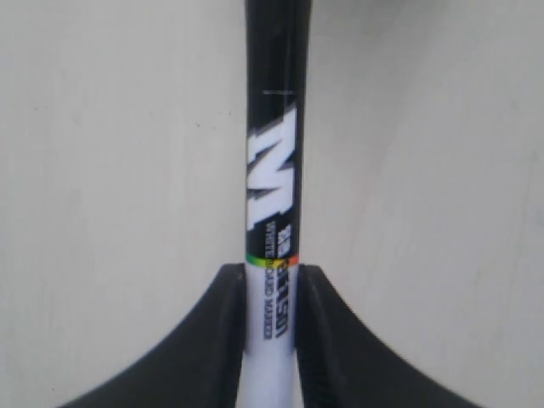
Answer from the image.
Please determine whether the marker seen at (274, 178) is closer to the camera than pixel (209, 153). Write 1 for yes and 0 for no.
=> 1
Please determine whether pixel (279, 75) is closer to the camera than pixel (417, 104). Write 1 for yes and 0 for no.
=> 1
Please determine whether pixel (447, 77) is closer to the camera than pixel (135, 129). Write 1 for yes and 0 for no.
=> 1
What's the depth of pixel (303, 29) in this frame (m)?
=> 0.084 metres
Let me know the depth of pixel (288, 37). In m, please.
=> 0.082 metres
